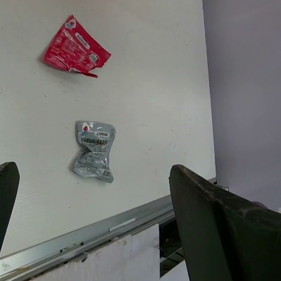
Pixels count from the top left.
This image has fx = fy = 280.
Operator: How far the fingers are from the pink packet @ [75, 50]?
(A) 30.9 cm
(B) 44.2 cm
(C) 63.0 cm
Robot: A
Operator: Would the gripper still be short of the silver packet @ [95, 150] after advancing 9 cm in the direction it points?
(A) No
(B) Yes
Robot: B
